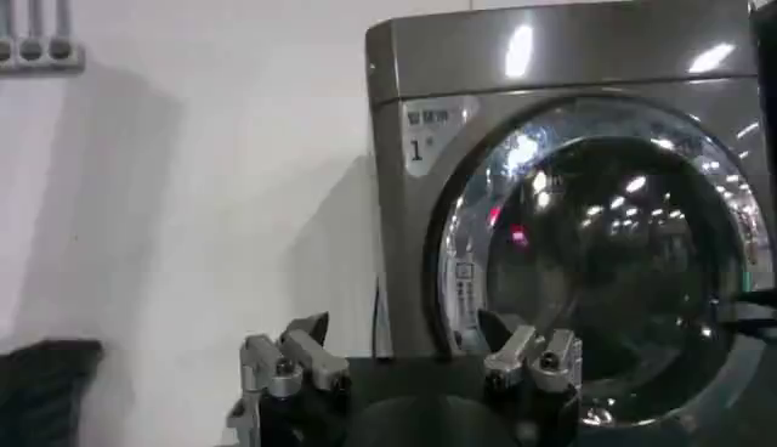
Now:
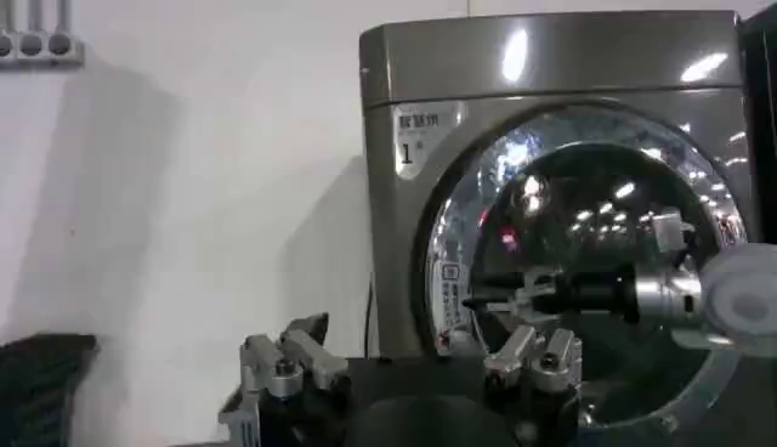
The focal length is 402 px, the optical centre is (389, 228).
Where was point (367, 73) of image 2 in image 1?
[374, 69]
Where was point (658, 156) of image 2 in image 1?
[672, 148]
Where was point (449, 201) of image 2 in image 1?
[460, 198]
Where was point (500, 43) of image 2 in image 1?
[508, 36]
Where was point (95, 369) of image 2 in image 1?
[100, 375]
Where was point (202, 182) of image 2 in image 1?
[204, 185]
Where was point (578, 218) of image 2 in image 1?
[589, 213]
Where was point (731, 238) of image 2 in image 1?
[748, 230]
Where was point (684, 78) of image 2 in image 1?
[697, 68]
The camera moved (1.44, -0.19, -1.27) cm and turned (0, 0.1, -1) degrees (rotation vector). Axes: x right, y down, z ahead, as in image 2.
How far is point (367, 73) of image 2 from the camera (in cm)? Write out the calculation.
In image 1: (374, 69)
Lens distortion: small
Corrected for the turn = (374, 69) rotated by (0, -0.1, 1) degrees = (376, 69)
Disparity in x = 376 − 367 = 9 px, too small to triangulate
Depth ≈ 66.6 cm
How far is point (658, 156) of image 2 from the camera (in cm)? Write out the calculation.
In image 1: (672, 148)
Lens distortion: small
Corrected for the turn = (672, 148) rotated by (0, -0.1, 1) degrees = (672, 153)
Disparity in x = 672 − 658 = 14 px
Pixels from centre = 672 − 389 = 283 px
Depth = (focal length × move right − pixels from centre × move ahead) ÷ disparity = (402 × 1.44 − 283 × (-1.27)) ÷ 14 = (578.88 − (-359.41)) ÷ 14 = 938.29 ÷ 14 = 67.0 cm
